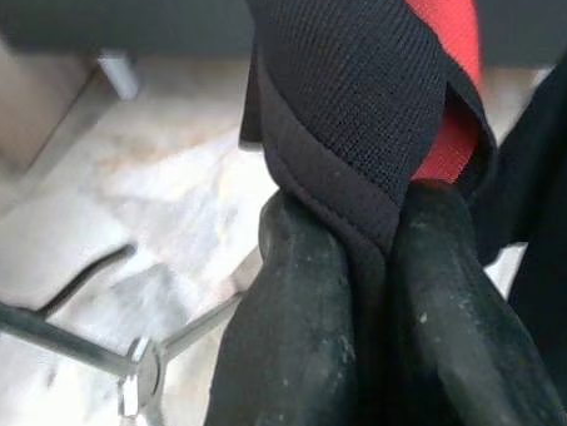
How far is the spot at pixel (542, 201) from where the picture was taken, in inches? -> Roughly 14.1 inches from the viewpoint.
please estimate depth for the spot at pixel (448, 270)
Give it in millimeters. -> Depth: 62 millimeters.
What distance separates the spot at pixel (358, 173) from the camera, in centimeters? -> I'd say 6.9 centimeters.
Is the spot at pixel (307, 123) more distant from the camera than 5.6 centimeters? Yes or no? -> Yes.
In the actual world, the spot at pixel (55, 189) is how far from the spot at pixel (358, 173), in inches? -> About 46.7 inches.
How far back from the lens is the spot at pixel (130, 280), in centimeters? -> The camera is 97.6 centimeters from the spot at pixel (130, 280).
